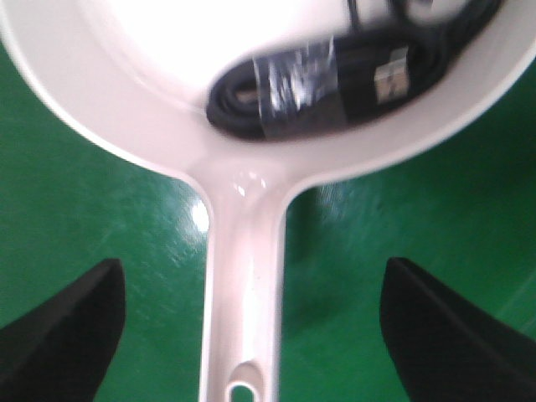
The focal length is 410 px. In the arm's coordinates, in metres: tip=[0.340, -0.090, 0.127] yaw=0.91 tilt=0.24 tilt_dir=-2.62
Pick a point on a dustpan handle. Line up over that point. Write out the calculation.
Dustpan handle: pixel (244, 285)
Where the gripper would land: (275, 239)
Offset right in the picture ≈ -0.011 m
Offset up in the picture ≈ -0.020 m
Picture right, in the arm's axes = (cos(yaw), sin(yaw)) = (cos(0.91), sin(0.91)) = (0.614, 0.790)
Picture up, in the arm's axes = (-sin(yaw), cos(yaw)) = (-0.790, 0.614)
Move = offset right × picture right + offset up × picture up = -0.011 × (0.614, 0.790) + (-0.020) × (-0.790, 0.614) = (0.009, -0.021) m
Target = tip + move = (0.340, -0.090) + (0.009, -0.021) = (0.349, -0.111) m
Distance to move = √(0.009² + (-0.021)²) = 0.023 m
Lined up already (within 0.02 m)? 0.023 ≥ 0.02, so no
